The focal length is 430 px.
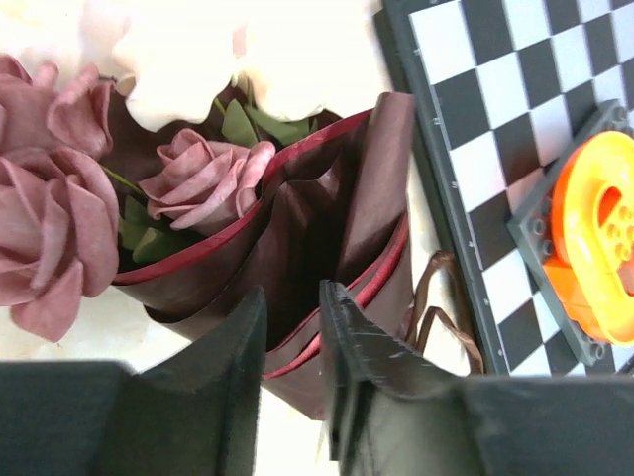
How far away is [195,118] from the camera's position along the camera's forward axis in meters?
0.153

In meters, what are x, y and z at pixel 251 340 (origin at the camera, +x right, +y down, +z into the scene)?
(-0.016, 0.025, 0.102)

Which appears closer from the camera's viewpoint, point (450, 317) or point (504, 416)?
point (504, 416)

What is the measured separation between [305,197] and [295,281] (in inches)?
1.25

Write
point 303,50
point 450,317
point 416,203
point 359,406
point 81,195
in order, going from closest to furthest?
point 359,406
point 81,195
point 303,50
point 416,203
point 450,317

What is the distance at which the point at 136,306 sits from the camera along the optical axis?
17.4cm

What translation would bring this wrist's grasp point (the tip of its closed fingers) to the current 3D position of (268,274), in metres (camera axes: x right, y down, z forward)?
(-0.011, -0.006, 0.007)

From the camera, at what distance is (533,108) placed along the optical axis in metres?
0.262

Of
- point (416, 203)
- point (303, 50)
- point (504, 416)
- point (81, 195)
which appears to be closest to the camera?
point (504, 416)

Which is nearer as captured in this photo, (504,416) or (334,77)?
(504,416)

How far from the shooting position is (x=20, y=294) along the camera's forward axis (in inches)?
4.58

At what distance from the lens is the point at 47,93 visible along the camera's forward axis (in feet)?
0.408

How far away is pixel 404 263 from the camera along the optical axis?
17.2 cm

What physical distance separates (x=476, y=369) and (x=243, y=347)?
21.6 cm

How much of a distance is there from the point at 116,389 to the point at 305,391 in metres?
0.144

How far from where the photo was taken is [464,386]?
0.121 ft

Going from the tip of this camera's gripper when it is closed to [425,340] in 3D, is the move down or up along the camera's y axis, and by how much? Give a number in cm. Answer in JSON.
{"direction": "down", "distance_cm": 3.7}

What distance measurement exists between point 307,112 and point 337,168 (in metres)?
0.031

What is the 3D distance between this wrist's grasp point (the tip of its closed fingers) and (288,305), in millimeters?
14

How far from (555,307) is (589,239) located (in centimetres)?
5.2

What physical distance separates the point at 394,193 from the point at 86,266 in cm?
10.7

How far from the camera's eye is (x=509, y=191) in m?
0.256

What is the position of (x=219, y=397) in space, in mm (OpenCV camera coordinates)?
(-15, 24, 63)

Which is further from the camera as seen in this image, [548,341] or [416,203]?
[548,341]

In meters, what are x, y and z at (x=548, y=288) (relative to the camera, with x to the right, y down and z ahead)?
(0.142, 0.031, 0.269)

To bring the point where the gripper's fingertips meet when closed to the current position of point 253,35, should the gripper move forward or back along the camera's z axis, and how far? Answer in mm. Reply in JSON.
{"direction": "forward", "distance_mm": 37}

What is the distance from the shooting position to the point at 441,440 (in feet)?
0.139
